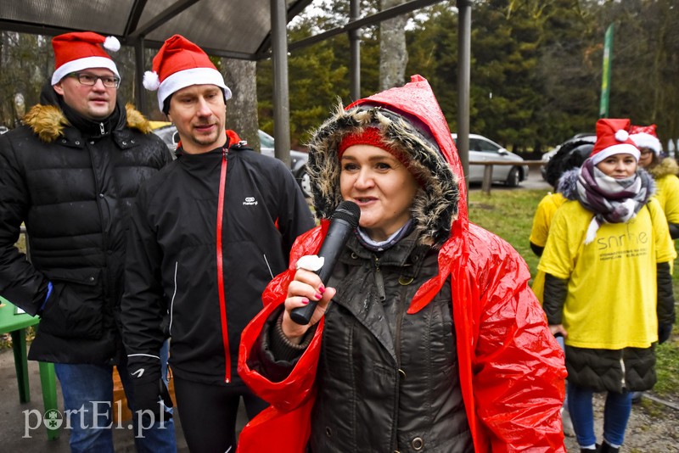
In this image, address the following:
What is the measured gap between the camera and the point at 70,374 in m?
2.67

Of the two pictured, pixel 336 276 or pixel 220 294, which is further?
pixel 220 294

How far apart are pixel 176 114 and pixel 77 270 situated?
88cm

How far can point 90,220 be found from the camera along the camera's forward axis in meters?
2.61

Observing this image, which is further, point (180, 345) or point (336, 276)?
point (180, 345)

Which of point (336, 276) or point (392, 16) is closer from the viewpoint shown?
point (336, 276)

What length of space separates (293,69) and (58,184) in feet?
70.8

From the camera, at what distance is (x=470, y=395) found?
1.58 meters

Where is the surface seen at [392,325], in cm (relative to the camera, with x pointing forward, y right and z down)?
(159, 15, 28)

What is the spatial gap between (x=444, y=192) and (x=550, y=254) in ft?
5.95

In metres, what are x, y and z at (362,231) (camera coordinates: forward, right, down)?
(1.70, 0.07, 0.01)

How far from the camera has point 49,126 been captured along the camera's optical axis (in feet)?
8.45

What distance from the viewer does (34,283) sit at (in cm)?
257

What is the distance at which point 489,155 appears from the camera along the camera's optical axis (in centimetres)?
1817

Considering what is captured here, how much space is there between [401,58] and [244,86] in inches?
127

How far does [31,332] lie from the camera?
17.9ft

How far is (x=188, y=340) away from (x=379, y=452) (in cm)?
107

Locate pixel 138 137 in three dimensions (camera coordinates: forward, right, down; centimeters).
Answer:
(285, -103, -46)

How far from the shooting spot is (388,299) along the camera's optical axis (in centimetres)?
163

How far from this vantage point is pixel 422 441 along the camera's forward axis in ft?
5.13

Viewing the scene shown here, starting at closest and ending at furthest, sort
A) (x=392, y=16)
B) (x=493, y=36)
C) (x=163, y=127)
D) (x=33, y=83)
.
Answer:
(x=392, y=16)
(x=163, y=127)
(x=33, y=83)
(x=493, y=36)

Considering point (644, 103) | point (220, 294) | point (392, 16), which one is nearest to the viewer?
point (220, 294)

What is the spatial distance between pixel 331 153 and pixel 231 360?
1.03 m
